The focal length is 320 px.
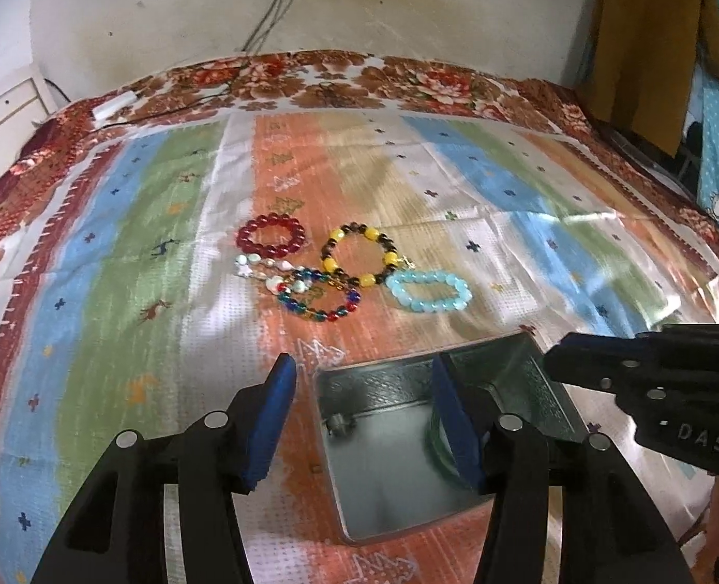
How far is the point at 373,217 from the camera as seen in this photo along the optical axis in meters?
0.36

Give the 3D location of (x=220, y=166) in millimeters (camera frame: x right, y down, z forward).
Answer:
(-211, -188, 421)

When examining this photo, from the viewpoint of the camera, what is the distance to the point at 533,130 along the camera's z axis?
0.77m

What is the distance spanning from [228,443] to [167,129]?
70.4 cm

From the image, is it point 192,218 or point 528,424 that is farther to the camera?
point 192,218

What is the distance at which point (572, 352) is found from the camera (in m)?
0.12

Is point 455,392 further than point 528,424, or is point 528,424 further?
point 455,392

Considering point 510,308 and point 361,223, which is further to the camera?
point 361,223

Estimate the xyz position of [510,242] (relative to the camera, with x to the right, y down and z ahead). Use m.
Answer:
(0.186, -0.061, 0.359)

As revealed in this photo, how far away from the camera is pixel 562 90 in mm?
858

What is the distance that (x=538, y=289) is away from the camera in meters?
0.31

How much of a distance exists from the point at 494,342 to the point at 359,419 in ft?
0.34

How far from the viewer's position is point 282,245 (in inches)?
12.31

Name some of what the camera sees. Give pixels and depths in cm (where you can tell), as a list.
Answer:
- open metal tin [384, 454]: 19.2 cm
- nearby light-blue bead bracelet [429, 292]

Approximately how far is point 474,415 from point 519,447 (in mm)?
18

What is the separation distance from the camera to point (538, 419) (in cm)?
16.8

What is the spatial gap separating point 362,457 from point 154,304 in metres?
0.22

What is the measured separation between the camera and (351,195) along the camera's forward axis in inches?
15.38
